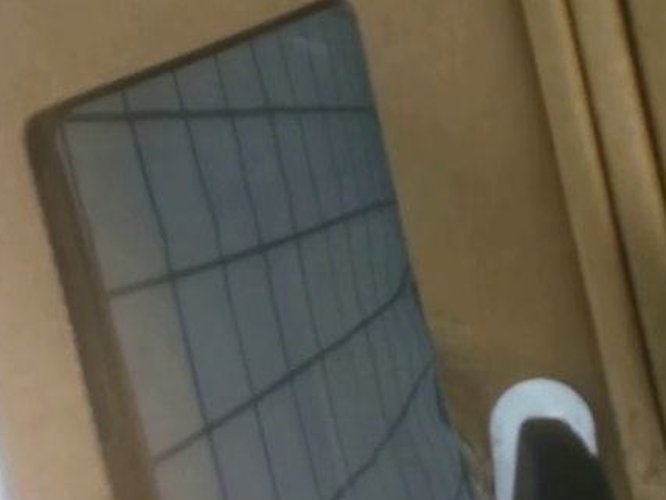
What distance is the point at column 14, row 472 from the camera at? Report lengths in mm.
204 millimetres
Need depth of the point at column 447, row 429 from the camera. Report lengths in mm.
158 millimetres
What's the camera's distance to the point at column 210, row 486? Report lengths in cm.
19.7 centimetres
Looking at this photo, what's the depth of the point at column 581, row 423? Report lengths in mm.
143 millimetres
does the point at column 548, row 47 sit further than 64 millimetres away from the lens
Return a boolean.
true
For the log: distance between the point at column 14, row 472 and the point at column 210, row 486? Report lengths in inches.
1.8 inches
